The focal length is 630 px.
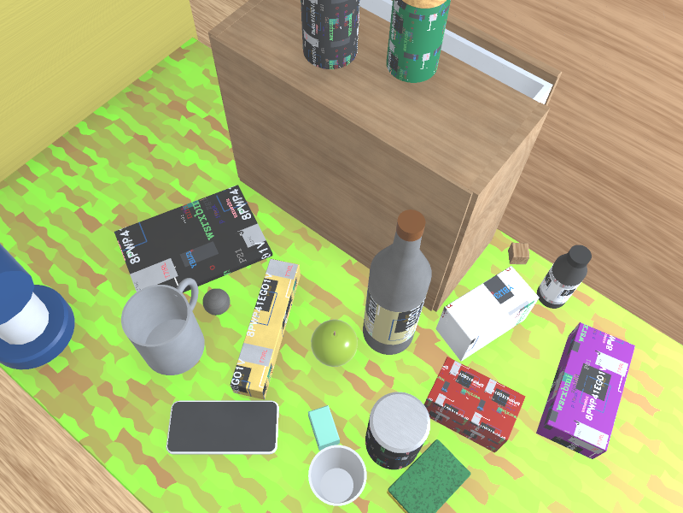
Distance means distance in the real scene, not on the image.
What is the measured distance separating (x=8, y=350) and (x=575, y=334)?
79.1 centimetres

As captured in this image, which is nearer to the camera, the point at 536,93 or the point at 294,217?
the point at 536,93

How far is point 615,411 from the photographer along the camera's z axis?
82.8 centimetres

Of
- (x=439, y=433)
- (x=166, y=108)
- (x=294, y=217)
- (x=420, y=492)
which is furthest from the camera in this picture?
(x=166, y=108)

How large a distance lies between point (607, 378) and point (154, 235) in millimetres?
700

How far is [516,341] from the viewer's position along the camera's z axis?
92.9 centimetres

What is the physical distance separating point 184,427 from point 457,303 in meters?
0.408

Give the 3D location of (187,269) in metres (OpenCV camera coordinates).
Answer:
(-0.237, 0.020, 0.967)

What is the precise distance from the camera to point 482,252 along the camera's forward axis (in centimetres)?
100.2

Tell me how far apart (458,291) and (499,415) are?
223mm

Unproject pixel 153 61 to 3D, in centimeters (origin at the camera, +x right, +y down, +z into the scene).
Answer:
(-35.3, -36.6, 118.0)

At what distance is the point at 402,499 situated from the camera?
79.5cm

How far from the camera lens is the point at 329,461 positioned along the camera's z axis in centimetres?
80.6

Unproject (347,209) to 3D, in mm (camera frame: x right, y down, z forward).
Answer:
(8, -66, 892)

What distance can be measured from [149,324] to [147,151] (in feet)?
1.111

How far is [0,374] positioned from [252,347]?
1.296m

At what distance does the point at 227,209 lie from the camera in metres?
1.022

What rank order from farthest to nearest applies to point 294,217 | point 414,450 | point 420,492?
1. point 294,217
2. point 420,492
3. point 414,450

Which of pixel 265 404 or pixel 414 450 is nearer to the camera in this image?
pixel 414 450

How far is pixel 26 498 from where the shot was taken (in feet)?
5.433

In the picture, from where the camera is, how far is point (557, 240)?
1.467m

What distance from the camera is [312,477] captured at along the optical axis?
2.527ft

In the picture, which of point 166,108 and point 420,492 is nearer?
point 420,492
